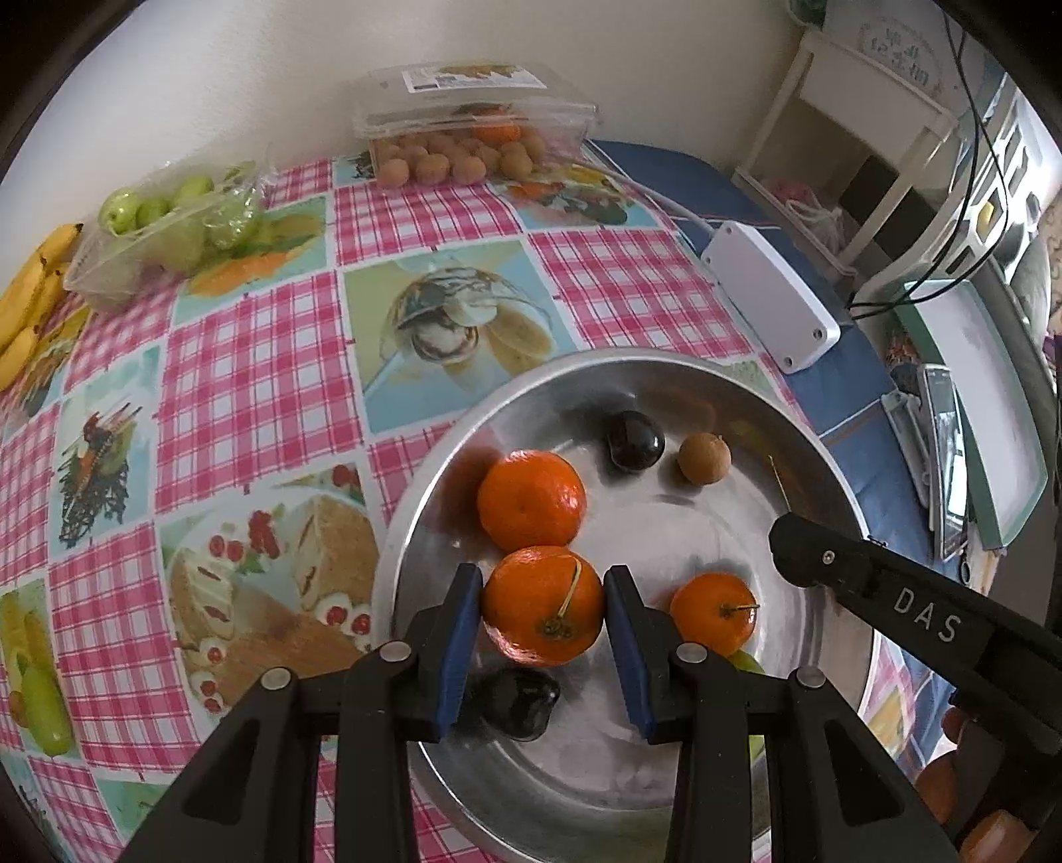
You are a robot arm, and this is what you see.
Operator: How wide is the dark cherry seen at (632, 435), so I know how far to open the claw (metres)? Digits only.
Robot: 0.025
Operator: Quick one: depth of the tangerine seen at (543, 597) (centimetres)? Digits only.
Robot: 10.6
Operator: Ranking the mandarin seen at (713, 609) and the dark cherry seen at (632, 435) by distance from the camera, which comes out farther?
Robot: dark cherry
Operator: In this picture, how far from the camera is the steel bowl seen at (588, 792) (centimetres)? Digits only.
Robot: 12.6
